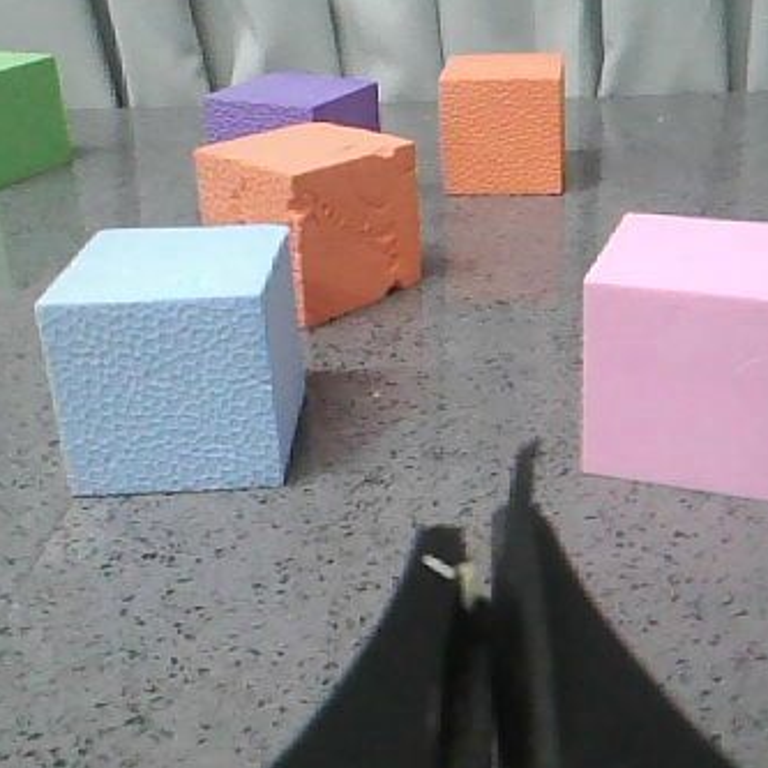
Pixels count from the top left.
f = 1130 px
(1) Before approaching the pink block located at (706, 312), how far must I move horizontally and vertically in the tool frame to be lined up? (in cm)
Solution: right: 5.8 cm, down: 3.5 cm
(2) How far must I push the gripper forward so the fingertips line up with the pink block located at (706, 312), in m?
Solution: 0.174 m
